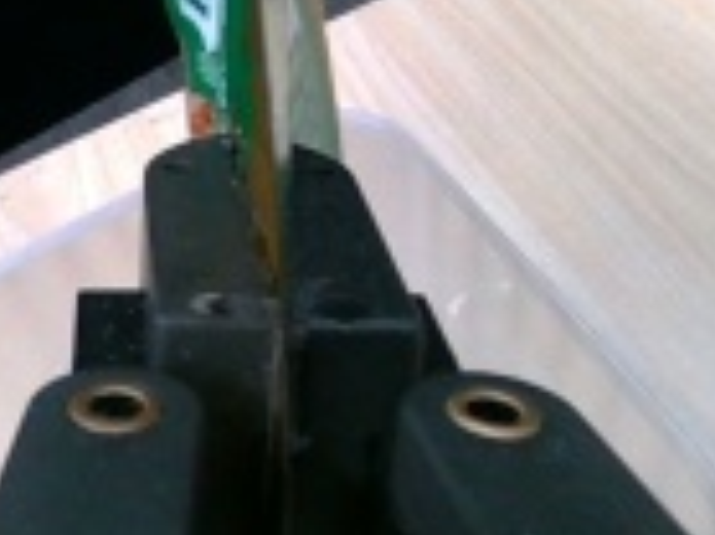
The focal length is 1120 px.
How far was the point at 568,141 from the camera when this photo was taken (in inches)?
14.88

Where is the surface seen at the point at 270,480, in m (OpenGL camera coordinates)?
(-0.006, -0.015, -0.080)

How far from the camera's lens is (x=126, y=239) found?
26.4 cm

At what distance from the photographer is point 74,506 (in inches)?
2.43

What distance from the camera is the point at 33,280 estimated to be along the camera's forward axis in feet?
0.84

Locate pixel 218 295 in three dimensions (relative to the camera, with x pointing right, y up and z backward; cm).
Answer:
(-1.0, -0.2, -8.1)

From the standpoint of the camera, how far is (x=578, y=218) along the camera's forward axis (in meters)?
0.36

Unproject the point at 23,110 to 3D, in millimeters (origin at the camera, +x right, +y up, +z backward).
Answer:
(-312, 145, -1006)

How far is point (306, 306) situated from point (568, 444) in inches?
0.76

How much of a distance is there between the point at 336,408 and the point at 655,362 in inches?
10.32

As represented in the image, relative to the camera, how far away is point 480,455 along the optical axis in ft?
0.23

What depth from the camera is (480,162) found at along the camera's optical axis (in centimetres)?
37.7

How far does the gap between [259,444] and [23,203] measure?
0.33 meters

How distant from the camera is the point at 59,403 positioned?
7.0 cm

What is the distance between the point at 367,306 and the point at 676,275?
278 mm

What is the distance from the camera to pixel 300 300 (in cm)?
8.0
